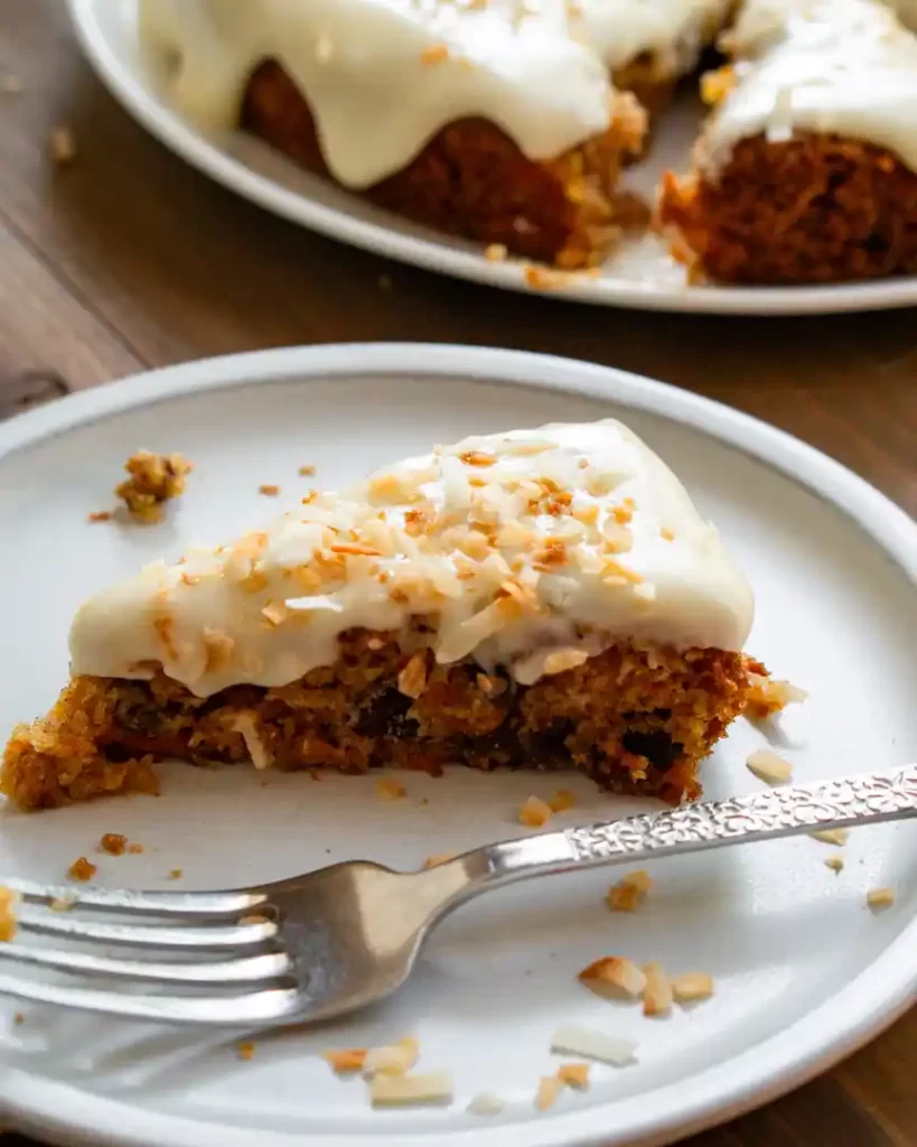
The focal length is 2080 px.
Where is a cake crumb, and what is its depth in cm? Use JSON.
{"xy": [151, 483], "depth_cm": 37.6}
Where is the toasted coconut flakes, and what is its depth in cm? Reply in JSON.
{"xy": [592, 1045], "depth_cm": 29.8}
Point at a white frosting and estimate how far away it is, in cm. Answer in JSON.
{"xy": [446, 562], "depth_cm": 33.2}
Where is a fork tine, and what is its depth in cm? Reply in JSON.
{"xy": [147, 930], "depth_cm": 30.5}
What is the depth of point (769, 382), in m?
0.45
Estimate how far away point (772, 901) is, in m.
0.32
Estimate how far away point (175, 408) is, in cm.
39.5
